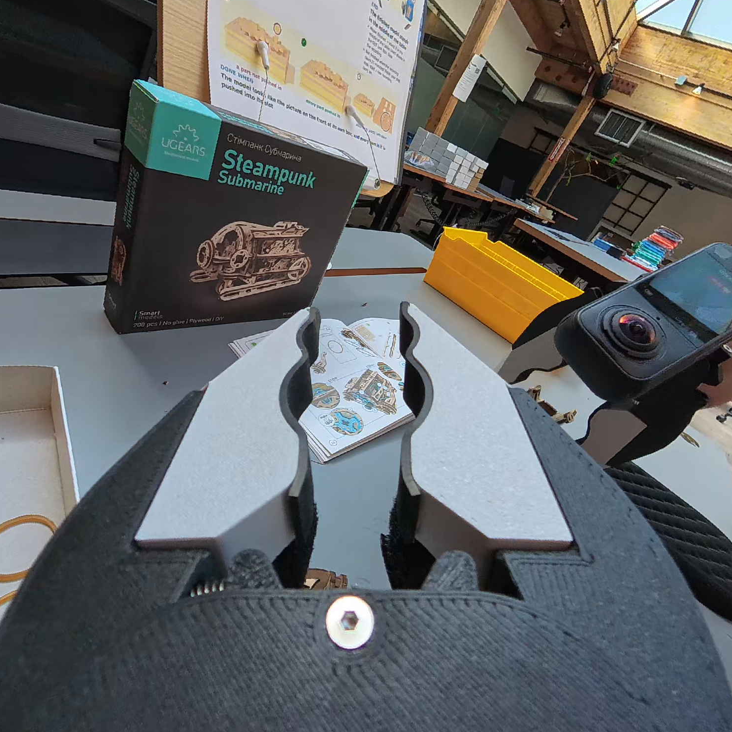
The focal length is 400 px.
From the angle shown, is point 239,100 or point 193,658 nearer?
point 193,658

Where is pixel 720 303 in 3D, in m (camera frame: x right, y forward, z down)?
(0.163, 0.184, -0.030)

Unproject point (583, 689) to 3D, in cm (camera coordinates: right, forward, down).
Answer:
(2.4, 4.7, 3.6)

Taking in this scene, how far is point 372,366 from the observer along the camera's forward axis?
1.299ft

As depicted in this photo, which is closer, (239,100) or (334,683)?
(334,683)

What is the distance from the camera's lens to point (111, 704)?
0.150 ft

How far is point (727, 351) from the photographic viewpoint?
0.21 metres

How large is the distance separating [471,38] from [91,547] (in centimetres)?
536.6

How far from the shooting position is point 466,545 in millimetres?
67

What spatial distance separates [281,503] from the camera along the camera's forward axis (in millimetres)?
71

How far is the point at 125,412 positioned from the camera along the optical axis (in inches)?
10.06

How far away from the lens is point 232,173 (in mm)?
273

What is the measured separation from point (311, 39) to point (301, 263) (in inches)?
8.94

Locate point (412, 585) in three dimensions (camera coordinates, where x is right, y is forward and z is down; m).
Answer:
(0.028, 0.249, 0.131)

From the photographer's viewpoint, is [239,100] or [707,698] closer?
[707,698]

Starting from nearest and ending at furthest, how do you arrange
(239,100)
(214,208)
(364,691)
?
(364,691), (214,208), (239,100)

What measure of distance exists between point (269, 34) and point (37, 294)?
0.30 meters

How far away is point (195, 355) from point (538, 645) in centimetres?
32.0

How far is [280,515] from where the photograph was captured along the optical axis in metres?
0.07

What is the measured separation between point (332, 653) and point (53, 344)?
0.31 metres

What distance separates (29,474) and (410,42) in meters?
0.59

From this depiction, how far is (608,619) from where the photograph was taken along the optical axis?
0.184 feet

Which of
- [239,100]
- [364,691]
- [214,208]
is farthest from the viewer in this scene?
[239,100]
